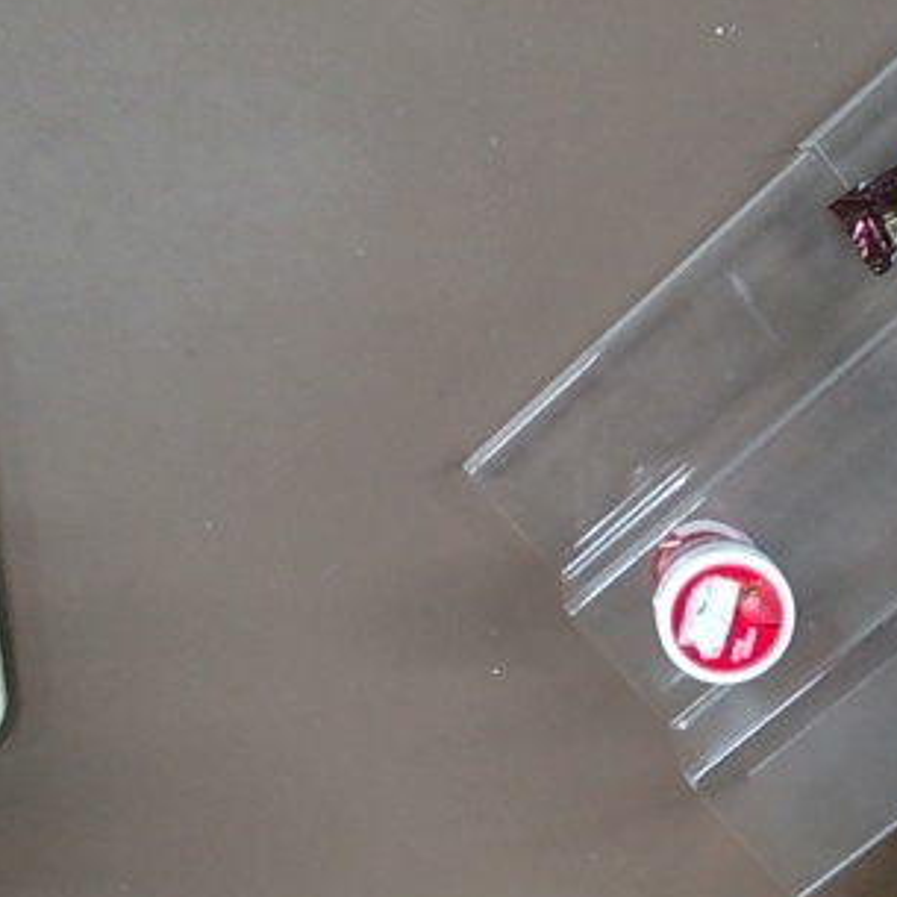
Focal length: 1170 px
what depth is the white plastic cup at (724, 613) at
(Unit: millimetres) 411 millimeters
